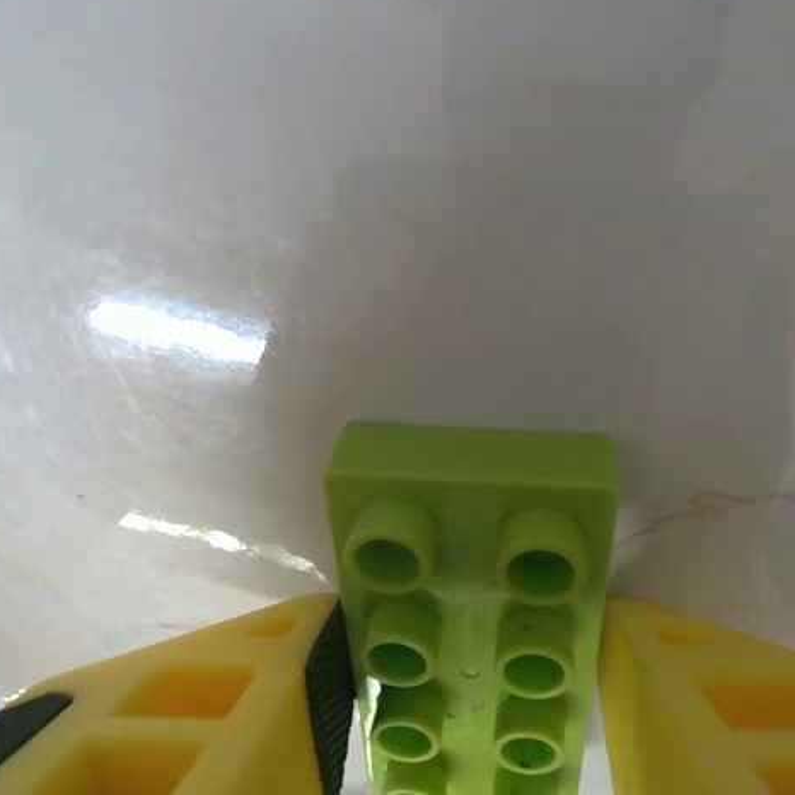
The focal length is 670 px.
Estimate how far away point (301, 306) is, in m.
0.072
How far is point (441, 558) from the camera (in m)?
0.075
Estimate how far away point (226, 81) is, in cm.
6.1
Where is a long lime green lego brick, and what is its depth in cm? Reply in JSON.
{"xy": [475, 534], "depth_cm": 7.3}
